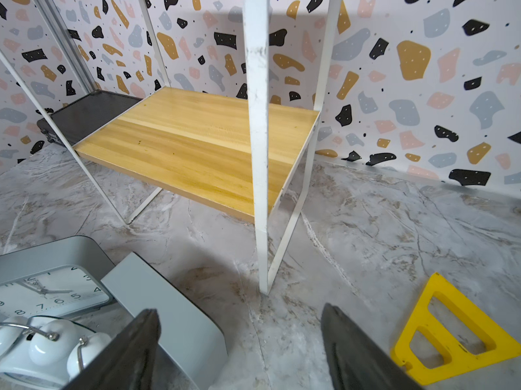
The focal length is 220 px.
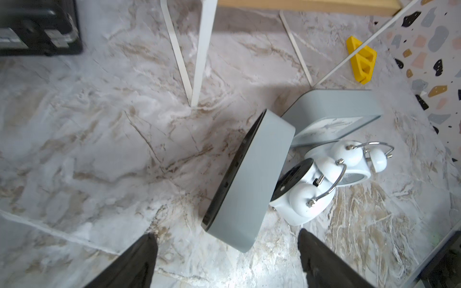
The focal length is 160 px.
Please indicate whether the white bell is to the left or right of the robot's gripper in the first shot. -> left
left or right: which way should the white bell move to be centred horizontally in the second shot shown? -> left
